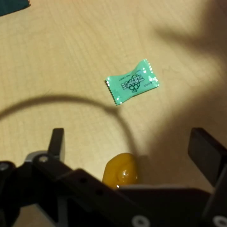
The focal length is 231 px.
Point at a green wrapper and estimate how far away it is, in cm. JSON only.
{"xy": [132, 82], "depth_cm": 27.2}
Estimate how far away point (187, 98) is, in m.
0.27
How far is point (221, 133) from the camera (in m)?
0.25
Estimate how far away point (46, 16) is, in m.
0.33
